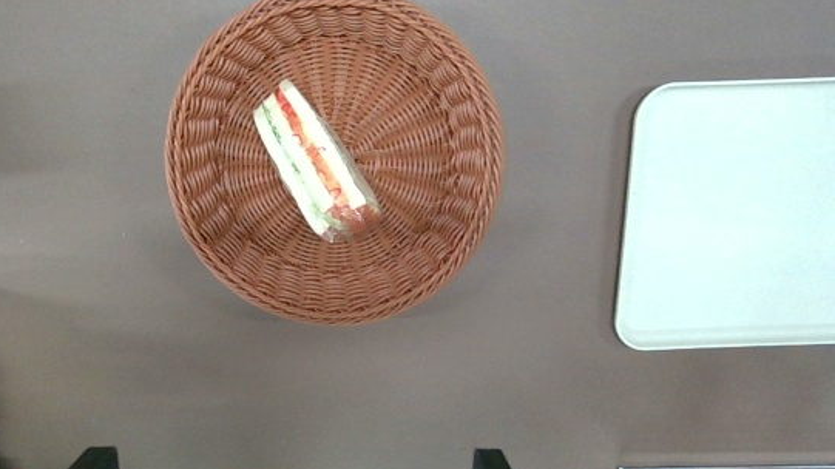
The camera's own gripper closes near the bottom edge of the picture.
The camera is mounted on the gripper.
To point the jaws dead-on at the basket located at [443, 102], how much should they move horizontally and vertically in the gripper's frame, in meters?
It's 0.103 meters to the right and 0.135 meters up in the gripper's frame.
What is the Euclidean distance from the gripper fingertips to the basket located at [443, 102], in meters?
Around 0.437 meters, I'd say.
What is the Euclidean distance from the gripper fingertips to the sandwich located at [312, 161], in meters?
Around 0.343 meters, I'd say.
